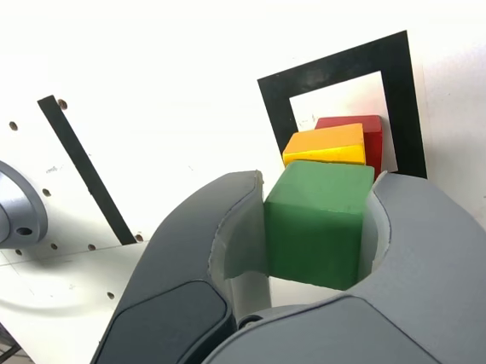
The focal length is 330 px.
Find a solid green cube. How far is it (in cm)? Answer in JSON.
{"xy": [329, 234], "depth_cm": 11.5}
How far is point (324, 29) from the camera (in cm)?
20.7
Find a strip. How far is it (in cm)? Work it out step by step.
Position in the image: (49, 106)
Opposite edges: (44, 98), (129, 243)
Span in the image = √((129 − 44)² + (243 − 98)²) = 168 px
Actual span ≈ 14.8 cm
Distance from the camera = focal length × actual span ÷ span in the image = 330 × 14.8 ÷ 168 = 29.1 cm
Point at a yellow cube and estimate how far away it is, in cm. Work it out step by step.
Position in the image: (337, 144)
Opposite edges: (287, 145), (363, 143)
Span in the image = √((363 − 287)² + (145 − 143)²) = 76 px
Actual span ≈ 3.9 cm
Distance from the camera = focal length × actual span ÷ span in the image = 330 × 3.9 ÷ 76 = 16.9 cm
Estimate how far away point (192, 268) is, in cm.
7.8
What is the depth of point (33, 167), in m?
0.317
